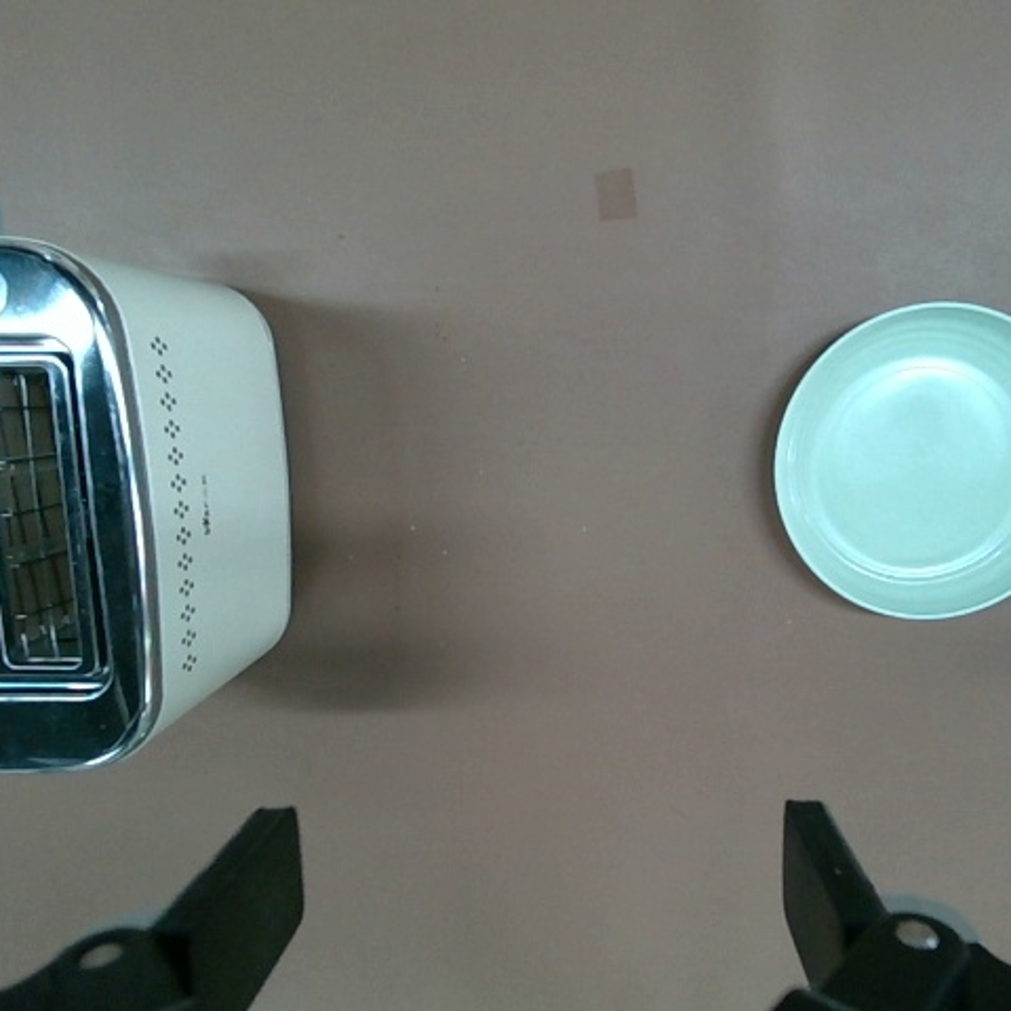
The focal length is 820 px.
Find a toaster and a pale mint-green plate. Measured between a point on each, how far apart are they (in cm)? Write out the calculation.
Toaster: at (108, 546), depth ≈ 36.8 cm
Pale mint-green plate: at (936, 437), depth ≈ 52.1 cm
Offset in the image plane ≈ 44.4 cm
Depth offset = 52.1 − 36.8 = 15.3 cm
Total distance = √(offset in the image plane² + depth offset²) = √(44.4² + 15.3²) = 47.0 cm
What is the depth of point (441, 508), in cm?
54.7
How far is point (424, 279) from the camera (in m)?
0.522
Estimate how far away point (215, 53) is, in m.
0.502
